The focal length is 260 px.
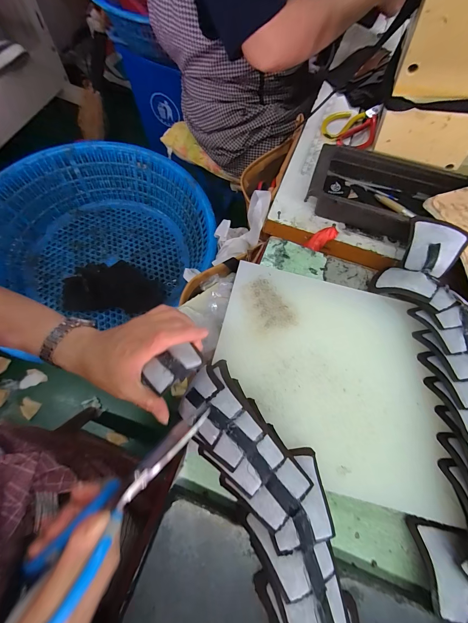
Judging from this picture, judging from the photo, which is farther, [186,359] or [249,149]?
[249,149]

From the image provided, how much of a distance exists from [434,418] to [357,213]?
29.7 centimetres

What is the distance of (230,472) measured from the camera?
0.251 meters

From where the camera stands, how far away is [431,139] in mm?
399

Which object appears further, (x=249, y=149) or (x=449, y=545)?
(x=249, y=149)

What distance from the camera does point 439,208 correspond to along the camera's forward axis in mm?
391

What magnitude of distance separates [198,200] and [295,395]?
0.507 meters

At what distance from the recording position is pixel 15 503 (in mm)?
239

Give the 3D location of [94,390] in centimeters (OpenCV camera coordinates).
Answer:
(-53.8, 30.8, 102.3)

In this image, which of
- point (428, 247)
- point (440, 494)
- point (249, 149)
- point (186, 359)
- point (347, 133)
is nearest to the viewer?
point (186, 359)

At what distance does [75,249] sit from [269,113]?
0.623 m

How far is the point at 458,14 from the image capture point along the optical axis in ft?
0.907

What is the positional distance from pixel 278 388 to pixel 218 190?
4.160ft

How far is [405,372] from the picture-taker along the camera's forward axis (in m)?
0.333

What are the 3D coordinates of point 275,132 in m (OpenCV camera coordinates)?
(0.111, -0.478, 0.706)

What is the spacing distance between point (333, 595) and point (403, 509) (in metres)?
0.118

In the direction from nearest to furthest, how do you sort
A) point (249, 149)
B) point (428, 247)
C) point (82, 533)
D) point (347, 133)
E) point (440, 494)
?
point (82, 533) → point (440, 494) → point (428, 247) → point (347, 133) → point (249, 149)

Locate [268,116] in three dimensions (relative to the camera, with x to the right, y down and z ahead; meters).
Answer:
(0.089, -0.511, 0.691)

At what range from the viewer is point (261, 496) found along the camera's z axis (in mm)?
240

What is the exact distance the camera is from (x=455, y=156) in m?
0.408

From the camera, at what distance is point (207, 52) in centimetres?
61.8

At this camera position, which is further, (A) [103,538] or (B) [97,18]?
(B) [97,18]

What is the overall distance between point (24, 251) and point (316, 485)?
798 mm
